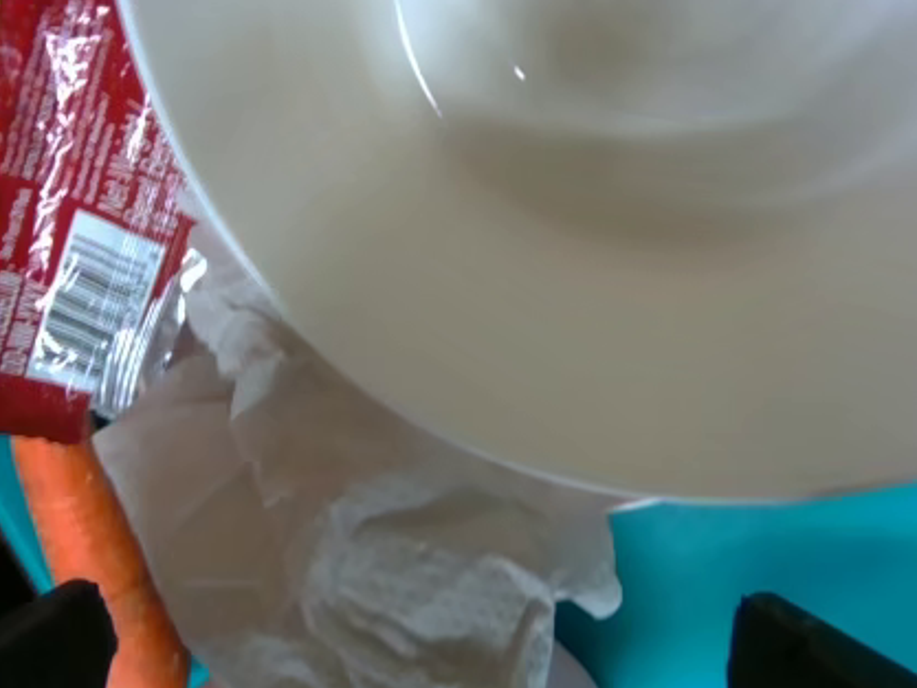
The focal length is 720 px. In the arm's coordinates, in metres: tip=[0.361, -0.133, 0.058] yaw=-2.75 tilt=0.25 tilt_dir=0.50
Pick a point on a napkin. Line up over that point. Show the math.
Napkin: pixel (368, 561)
Spot straight below the gripper: (417, 612)
Gap right in the picture ≈ -0.008 m
Gap up in the picture ≈ 0.005 m
Picture right, in the arm's axes = (cos(yaw), sin(yaw)) = (cos(-2.75), sin(-2.75)) = (-0.924, -0.382)
Picture up, in the arm's axes = (-sin(yaw), cos(yaw)) = (0.382, -0.924)
Move = gap right × picture right + gap up × picture up = -0.008 × (-0.924, -0.382) + 0.005 × (0.382, -0.924) = (0.009, -0.002) m
Target = tip + move = (0.361, -0.133) + (0.009, -0.002) = (0.370, -0.135) m
Length of the move = √(0.009² + (-0.002)²) = 0.009 m
Already lined up (within 0.02 m)? 0.009 < 0.02, so yes
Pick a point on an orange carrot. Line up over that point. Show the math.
Orange carrot: pixel (71, 497)
Spot straight below the gripper: (417, 612)
Gap right in the picture ≈ -0.095 m
Gap up in the picture ≈ -0.031 m, after correcting for the viewing angle (in raw pixels, the point is above the landing spot)
Picture right, in the arm's axes = (cos(yaw), sin(yaw)) = (cos(-2.75), sin(-2.75)) = (-0.924, -0.382)
Picture up, in the arm's axes = (-sin(yaw), cos(yaw)) = (0.382, -0.924)
Move = gap right × picture right + gap up × picture up = -0.095 × (-0.924, -0.382) + (-0.031) × (0.382, -0.924) = (0.076, 0.065) m
Target = tip + move = (0.361, -0.133) + (0.076, 0.065) = (0.437, -0.068) m
Length of the move = √(0.076² + 0.065²) = 0.100 m
Already lined up (within 0.02 m)? 0.100 ≥ 0.02, so no
